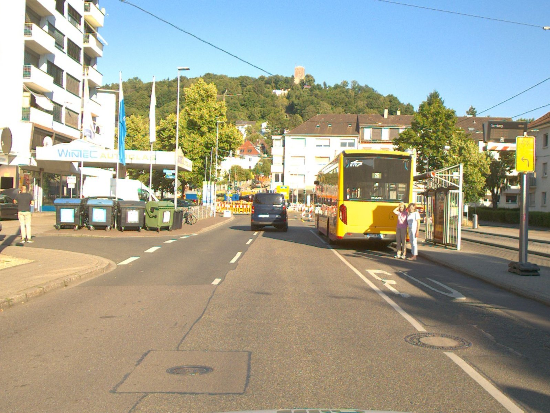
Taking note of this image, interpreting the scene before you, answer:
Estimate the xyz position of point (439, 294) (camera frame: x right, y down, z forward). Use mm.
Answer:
(2949, 1499, 9873)

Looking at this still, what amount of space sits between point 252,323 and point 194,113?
54.6 m

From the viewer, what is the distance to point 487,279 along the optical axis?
11.8m

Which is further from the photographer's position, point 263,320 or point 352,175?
point 352,175

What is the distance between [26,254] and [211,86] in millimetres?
49365

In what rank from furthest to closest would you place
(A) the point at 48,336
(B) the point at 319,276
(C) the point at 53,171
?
(C) the point at 53,171 → (B) the point at 319,276 → (A) the point at 48,336

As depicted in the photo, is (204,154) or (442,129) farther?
(204,154)

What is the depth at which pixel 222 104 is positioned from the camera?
6170cm

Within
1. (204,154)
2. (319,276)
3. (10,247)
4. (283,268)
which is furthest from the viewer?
(204,154)

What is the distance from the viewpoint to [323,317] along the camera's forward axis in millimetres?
7655

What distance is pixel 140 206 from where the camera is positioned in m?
27.2

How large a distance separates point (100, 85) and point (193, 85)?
1434cm

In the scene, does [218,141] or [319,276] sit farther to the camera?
[218,141]

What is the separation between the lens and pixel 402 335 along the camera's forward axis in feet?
21.9

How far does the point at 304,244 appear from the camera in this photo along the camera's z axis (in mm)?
20635

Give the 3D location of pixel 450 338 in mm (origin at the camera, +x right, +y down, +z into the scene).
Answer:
(2098, 1502, 6601)

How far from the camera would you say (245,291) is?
32.5 feet

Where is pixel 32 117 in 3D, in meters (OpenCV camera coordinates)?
(-16.10, -5.64, 37.40)

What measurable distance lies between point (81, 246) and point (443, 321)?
14393 millimetres

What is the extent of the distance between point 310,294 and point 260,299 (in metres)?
1.05

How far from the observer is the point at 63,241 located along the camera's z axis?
67.8ft

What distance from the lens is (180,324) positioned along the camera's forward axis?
7131mm

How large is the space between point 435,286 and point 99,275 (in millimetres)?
7179
